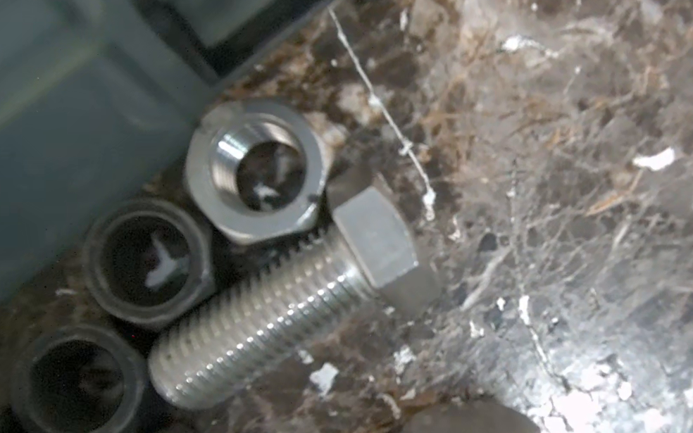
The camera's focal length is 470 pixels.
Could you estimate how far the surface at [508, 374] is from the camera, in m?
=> About 0.094 m.
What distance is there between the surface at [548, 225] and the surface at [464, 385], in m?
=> About 0.037 m.
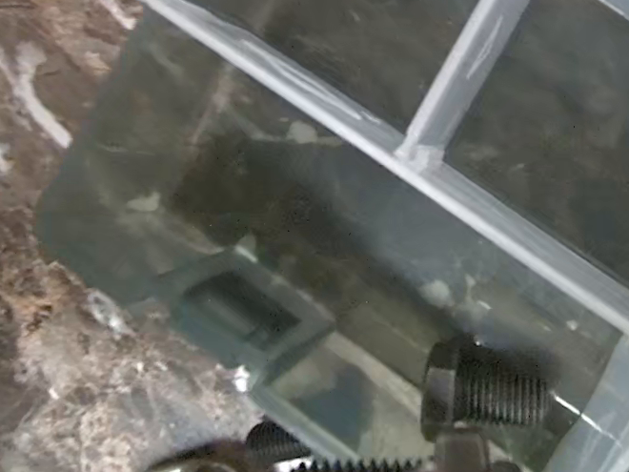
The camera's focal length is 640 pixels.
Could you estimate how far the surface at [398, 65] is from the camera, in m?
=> About 0.193 m.
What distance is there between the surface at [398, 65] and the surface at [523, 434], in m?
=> About 0.109 m.
